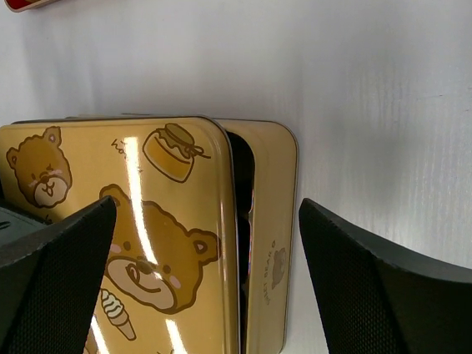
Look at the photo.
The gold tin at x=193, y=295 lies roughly 6.0cm from the fingertips.
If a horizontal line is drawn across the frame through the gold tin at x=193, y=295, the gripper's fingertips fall above it.
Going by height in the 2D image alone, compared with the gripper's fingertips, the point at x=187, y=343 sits lower.
